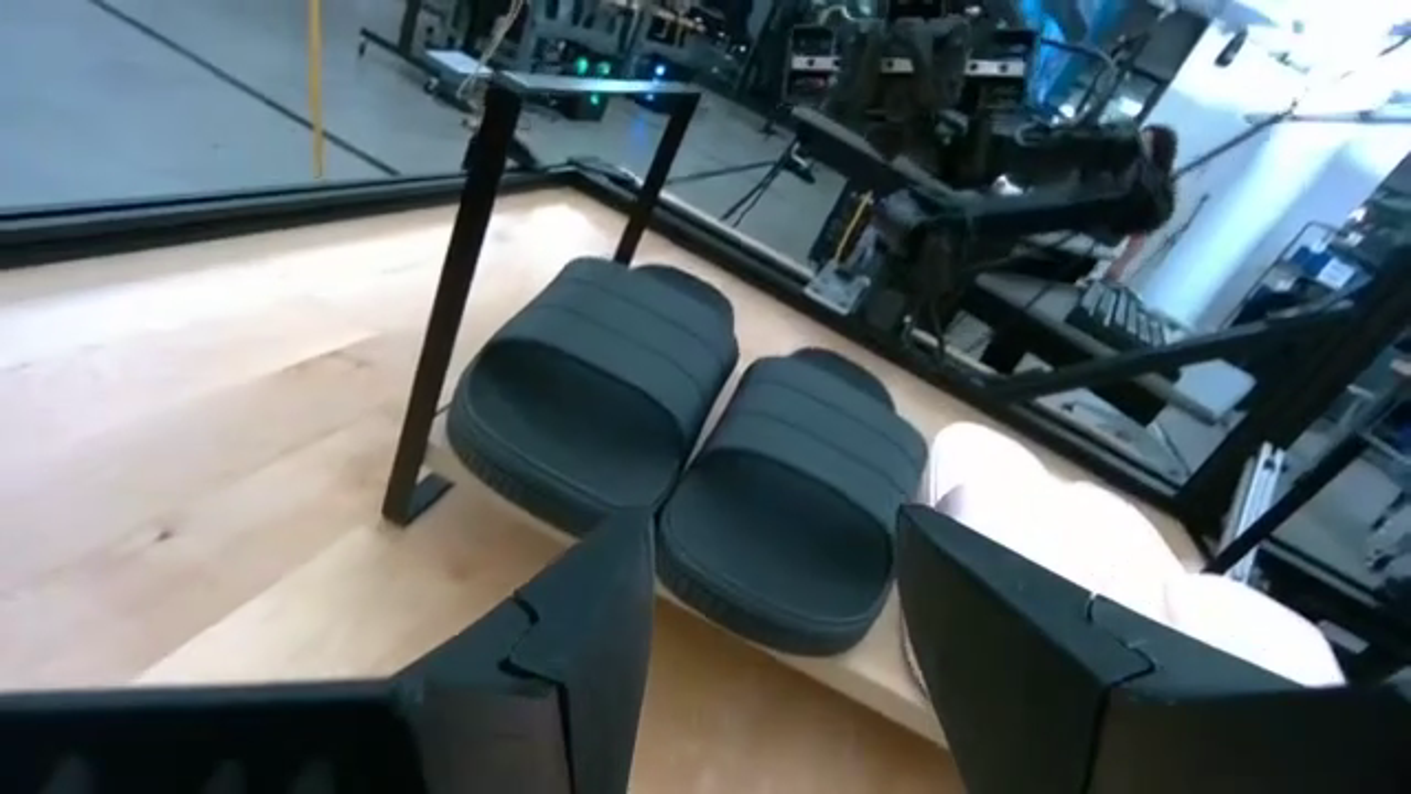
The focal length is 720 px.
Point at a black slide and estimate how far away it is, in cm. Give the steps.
Position in the image: (589, 387)
Opposite edges: (499, 332), (696, 441)
Size in the image = sqrt((696 - 499)**2 + (441 - 332)**2) = 225 px
Actual size ~ 9.1 cm
Depth = focal length * actual size / size in the image = 720 * 9.1 / 225 = 29.1 cm
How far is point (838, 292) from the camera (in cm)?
78.5
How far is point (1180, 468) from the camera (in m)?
0.762
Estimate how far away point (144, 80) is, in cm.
249.6
